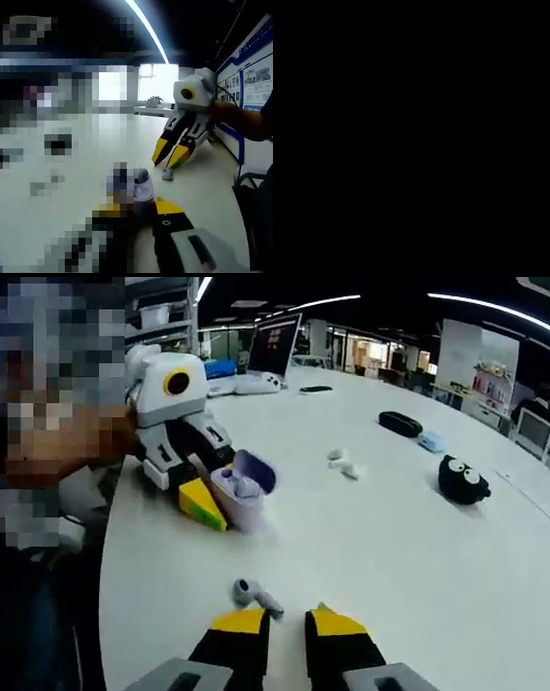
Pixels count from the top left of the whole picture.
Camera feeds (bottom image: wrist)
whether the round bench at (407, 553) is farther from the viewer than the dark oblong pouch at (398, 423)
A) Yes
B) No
B
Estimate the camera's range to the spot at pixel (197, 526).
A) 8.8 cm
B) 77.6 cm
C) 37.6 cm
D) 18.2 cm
D
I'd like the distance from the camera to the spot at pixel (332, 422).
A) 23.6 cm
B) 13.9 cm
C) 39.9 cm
C
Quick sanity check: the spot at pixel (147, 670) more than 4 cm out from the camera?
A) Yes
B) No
A
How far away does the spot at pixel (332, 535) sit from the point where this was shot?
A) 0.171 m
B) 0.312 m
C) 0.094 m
A
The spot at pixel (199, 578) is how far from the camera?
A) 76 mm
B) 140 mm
B
